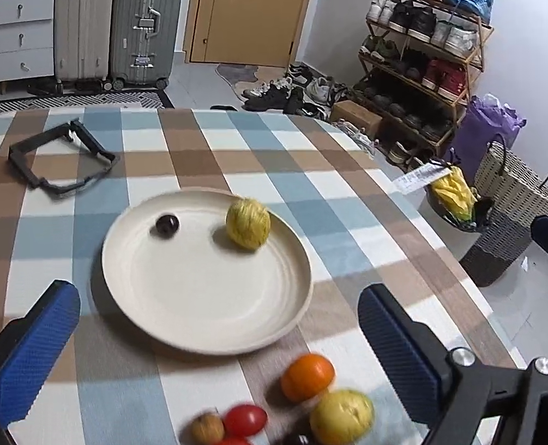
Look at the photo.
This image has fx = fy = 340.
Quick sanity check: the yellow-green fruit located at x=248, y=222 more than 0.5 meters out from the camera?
No
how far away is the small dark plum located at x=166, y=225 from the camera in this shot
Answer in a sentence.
The range from the camera to the small dark plum located at x=166, y=225 is 0.326 meters.
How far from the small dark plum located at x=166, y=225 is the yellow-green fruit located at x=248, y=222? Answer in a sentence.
The real-world distance between the yellow-green fruit located at x=248, y=222 and the small dark plum located at x=166, y=225 is approximately 0.083 meters.
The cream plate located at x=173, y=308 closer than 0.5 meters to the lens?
Yes
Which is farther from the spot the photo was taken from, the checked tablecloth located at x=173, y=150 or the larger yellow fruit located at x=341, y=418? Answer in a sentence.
Of the two, the checked tablecloth located at x=173, y=150 and the larger yellow fruit located at x=341, y=418, the farther is the checked tablecloth.
